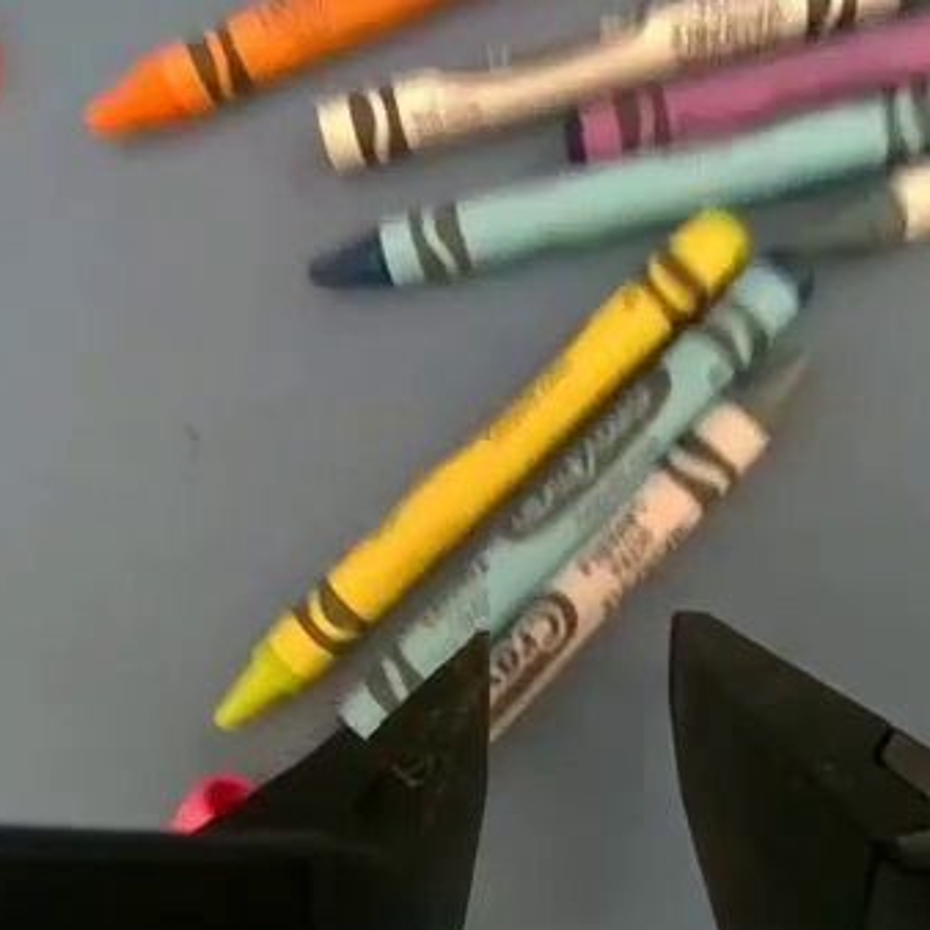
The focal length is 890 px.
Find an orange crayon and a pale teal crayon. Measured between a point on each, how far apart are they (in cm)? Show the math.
Orange crayon: at (232, 59), depth: about 12.3 cm
Pale teal crayon: at (606, 463), depth: about 11.2 cm
Offset across the image: about 7.6 cm
Depth offset = 12.3 - 11.2 = 1.1 cm
Distance = sqrt(offset across the image^2 + depth offset^2) = sqrt(7.6^2 + 1.1^2) = 7.7 cm
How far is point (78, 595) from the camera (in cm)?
12.6
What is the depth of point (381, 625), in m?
0.119
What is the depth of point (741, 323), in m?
0.109
